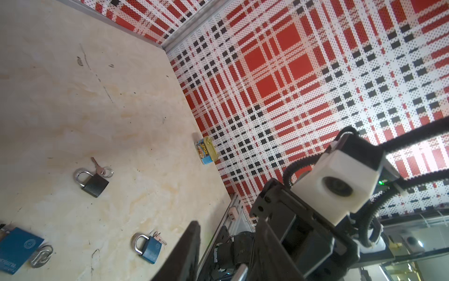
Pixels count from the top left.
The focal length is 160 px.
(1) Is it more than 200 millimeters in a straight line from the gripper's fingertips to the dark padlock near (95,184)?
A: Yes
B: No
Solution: A
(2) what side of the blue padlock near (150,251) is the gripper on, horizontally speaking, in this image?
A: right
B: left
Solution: A
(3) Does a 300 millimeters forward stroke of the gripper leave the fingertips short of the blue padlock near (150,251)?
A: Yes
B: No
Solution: B
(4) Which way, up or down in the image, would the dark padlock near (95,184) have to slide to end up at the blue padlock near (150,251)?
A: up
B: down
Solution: B
